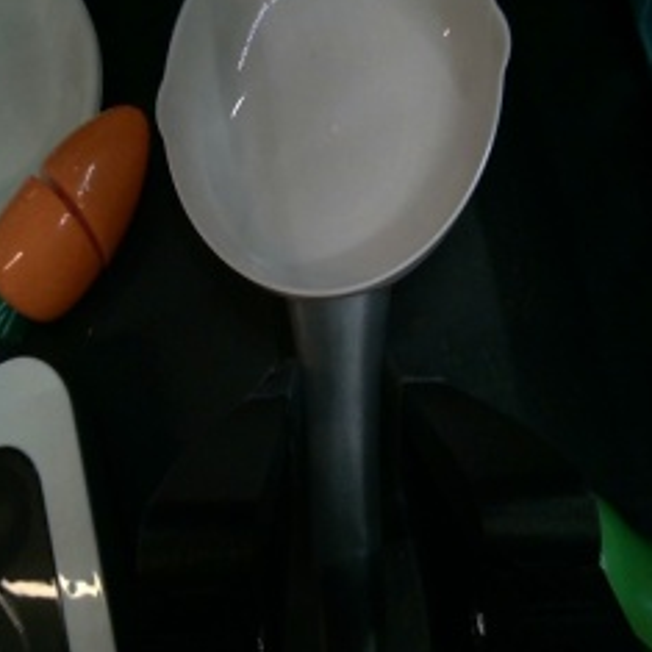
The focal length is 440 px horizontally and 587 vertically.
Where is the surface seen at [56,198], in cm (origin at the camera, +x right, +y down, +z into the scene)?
(-9.8, -3.5, 15.5)

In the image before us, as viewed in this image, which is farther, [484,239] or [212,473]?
[484,239]

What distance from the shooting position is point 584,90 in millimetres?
180

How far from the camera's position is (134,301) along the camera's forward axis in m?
0.179

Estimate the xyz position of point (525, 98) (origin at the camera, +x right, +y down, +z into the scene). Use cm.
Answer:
(8.3, -7.1, 18.1)

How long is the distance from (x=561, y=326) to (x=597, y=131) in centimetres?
6.4

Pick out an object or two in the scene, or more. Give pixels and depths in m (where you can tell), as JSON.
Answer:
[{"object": "black worktop", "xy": [561, 276], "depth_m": 0.169}, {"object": "orange toy carrot", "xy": [70, 215], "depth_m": 0.156}, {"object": "round white pan", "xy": [339, 109]}]

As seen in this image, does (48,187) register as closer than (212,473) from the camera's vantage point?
No

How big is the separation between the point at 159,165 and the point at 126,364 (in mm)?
65

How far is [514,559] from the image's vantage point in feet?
0.232

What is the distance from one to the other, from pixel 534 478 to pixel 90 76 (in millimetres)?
200

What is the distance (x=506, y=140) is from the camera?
17.9cm

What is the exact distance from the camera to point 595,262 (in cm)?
16.9

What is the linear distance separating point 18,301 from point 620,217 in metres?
0.231

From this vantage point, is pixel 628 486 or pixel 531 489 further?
pixel 628 486

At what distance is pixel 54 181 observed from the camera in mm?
157

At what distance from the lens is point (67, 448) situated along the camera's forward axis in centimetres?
14.7

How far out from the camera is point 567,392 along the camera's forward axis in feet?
0.531
